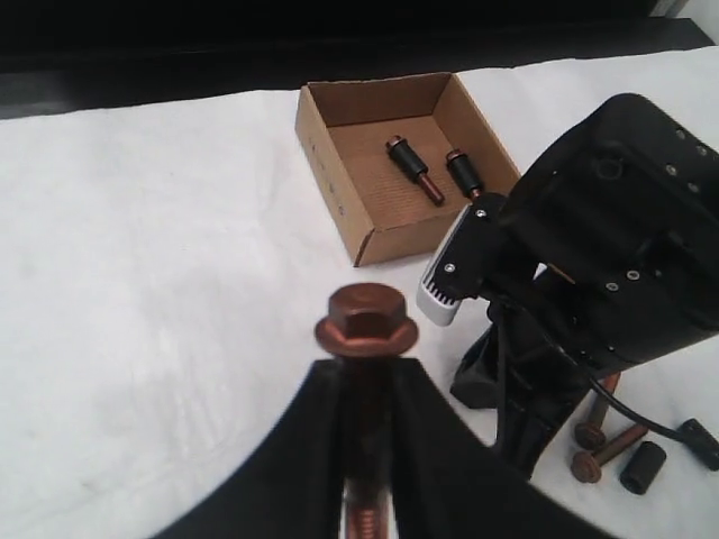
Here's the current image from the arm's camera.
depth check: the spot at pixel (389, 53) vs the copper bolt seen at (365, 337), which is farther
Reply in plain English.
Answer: Looks like the spot at pixel (389, 53).
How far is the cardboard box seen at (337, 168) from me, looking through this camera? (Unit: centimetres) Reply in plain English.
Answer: I'd say 42.0 cm.
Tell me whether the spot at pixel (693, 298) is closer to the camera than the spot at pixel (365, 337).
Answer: nope
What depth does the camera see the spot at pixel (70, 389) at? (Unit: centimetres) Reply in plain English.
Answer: The spot at pixel (70, 389) sits about 33.4 cm away.
